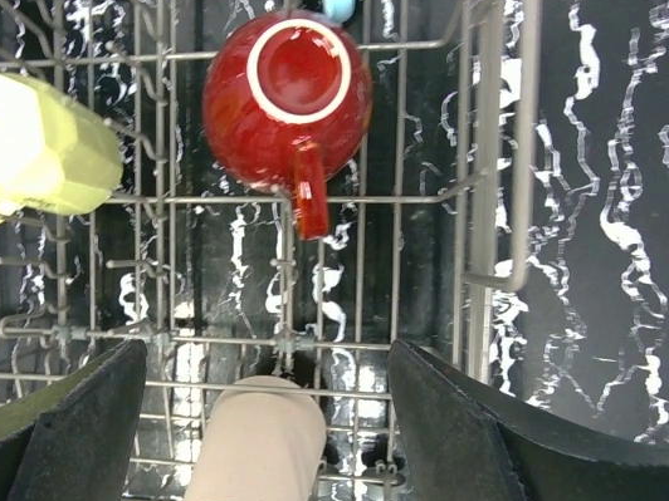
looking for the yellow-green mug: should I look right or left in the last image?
Left.

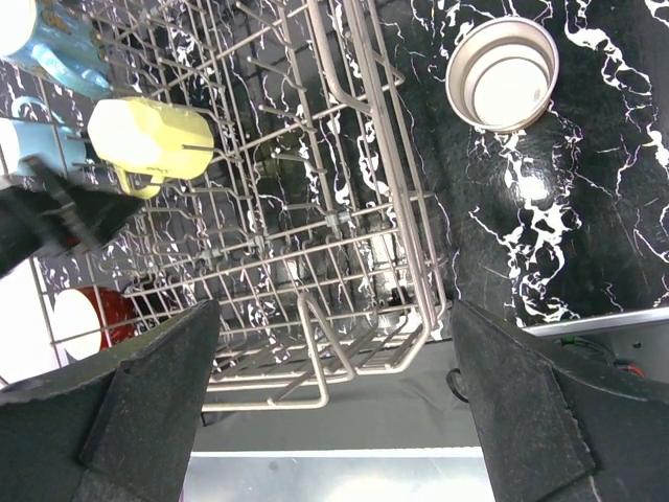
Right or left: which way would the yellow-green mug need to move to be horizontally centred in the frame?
Right.

